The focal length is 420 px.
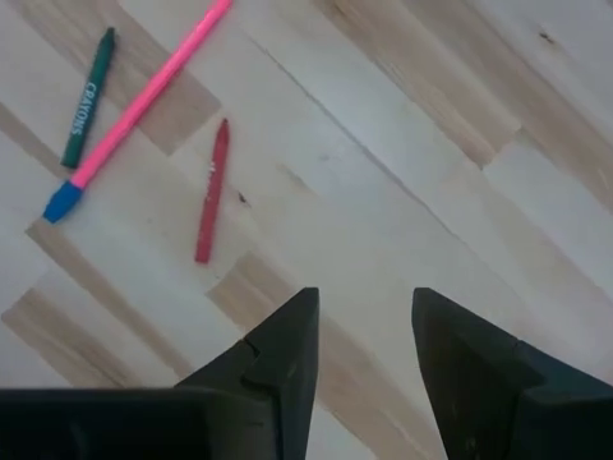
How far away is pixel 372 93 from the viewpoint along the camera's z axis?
264mm

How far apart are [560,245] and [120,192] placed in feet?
0.920

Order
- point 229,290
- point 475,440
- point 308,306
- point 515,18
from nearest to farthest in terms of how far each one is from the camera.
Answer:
point 475,440 → point 308,306 → point 229,290 → point 515,18

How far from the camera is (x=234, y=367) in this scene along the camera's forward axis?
6.5cm

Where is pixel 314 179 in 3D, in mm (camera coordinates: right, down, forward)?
(5, -31, 258)

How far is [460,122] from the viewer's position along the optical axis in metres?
0.267

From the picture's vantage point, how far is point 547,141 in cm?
26.9

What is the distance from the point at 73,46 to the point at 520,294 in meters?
0.318

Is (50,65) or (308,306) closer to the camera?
(308,306)

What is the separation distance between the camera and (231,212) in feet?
0.831

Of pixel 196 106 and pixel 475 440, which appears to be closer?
pixel 475 440

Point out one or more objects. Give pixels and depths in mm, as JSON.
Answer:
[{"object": "blue cap", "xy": [63, 201], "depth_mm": 240}, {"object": "green crayon", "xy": [87, 99], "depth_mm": 247}]

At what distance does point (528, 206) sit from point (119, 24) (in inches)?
11.13

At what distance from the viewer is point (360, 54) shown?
26.6 cm

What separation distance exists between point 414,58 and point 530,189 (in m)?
0.116

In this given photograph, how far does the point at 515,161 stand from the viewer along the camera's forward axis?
0.267m

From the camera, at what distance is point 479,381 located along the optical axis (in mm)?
68

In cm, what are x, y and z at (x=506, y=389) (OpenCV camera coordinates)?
(3.0, 2.4, 6.0)
